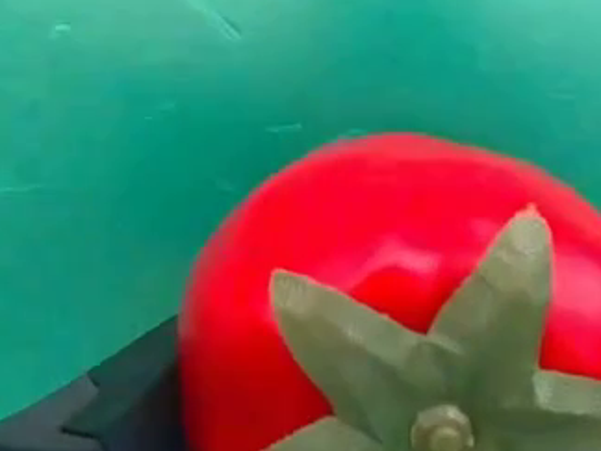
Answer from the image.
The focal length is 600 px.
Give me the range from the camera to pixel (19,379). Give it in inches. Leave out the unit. 5.6
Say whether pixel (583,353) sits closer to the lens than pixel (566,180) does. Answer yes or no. yes
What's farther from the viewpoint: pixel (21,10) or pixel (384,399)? pixel (21,10)
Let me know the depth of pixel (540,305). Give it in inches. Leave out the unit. 2.4
